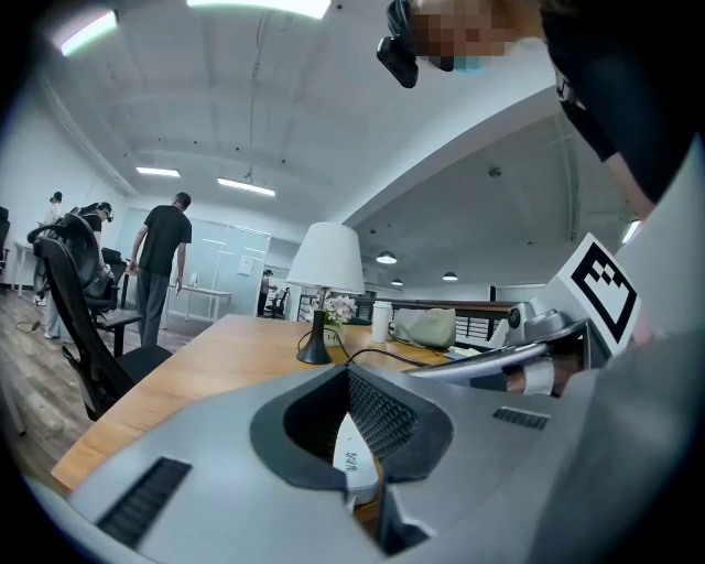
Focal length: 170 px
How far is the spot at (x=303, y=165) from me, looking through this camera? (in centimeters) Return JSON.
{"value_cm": 304.1}
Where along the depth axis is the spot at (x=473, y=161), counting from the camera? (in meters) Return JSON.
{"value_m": 1.725}
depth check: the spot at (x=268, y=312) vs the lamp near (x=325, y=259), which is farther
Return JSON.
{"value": "spot at (x=268, y=312)"}
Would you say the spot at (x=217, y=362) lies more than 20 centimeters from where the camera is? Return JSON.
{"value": true}
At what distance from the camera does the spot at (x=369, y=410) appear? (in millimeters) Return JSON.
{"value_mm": 76}
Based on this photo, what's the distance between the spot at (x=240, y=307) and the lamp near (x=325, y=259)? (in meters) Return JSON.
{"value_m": 4.095}
